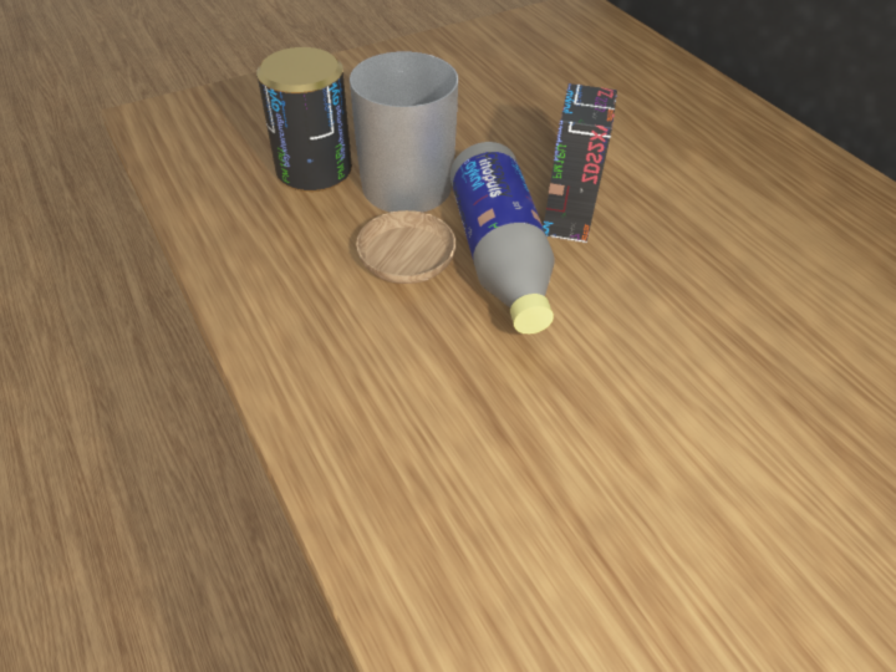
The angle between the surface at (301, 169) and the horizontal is 90°.
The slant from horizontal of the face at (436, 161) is 89°.
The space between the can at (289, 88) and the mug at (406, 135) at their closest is 1.1 centimeters.
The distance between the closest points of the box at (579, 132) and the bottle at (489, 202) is 1.2 centimeters.
